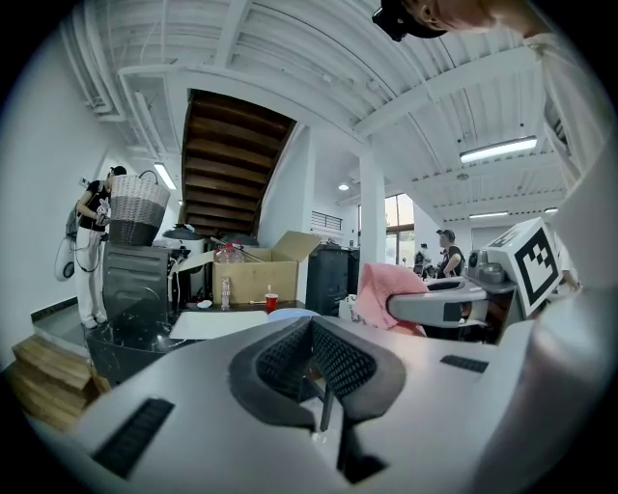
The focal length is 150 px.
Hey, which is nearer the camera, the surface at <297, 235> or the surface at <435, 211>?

surface at <297, 235>

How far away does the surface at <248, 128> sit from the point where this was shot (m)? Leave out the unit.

1.44

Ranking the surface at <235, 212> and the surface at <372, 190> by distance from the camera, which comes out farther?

surface at <235, 212>

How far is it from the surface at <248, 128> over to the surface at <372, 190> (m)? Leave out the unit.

1.75

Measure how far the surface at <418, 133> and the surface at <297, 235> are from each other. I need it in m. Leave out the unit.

2.21

